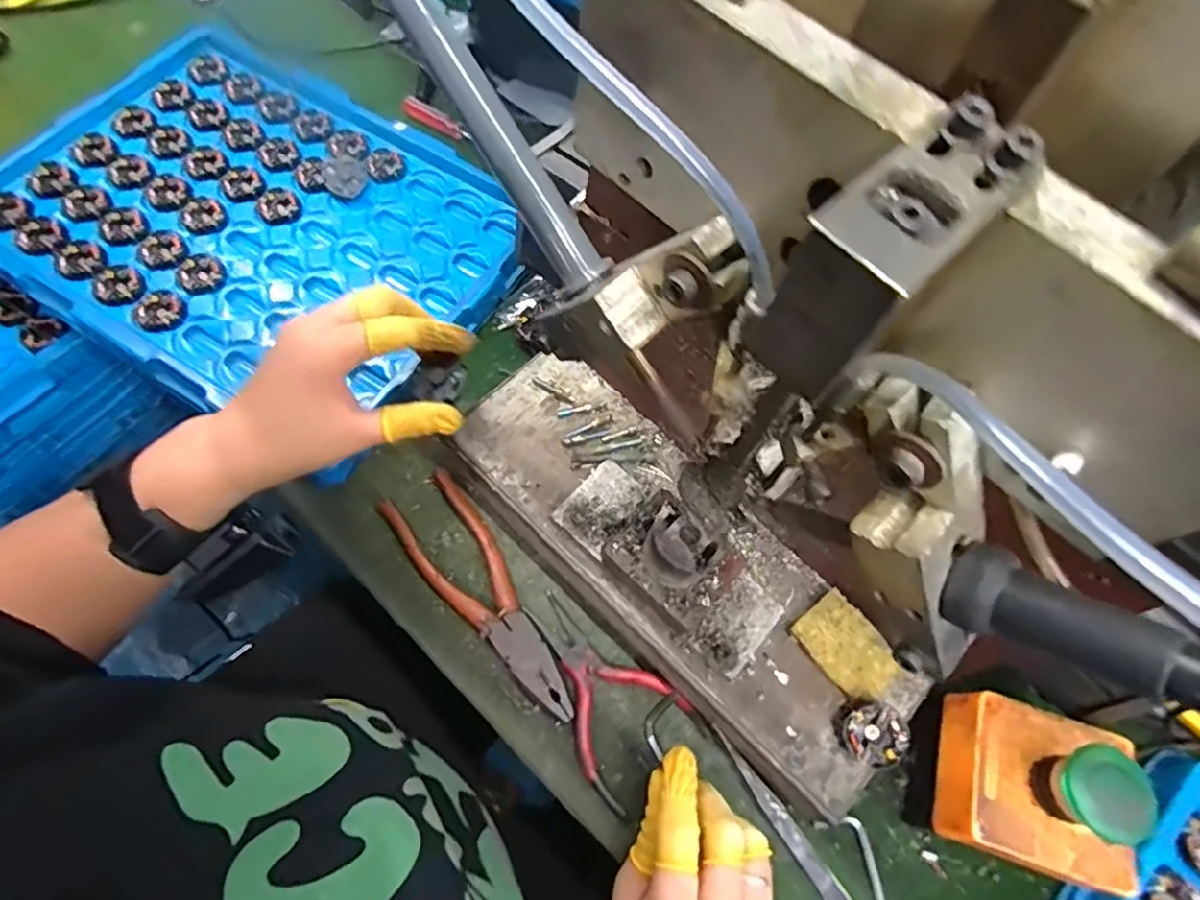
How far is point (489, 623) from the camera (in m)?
0.370
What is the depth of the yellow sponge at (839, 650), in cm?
33.7
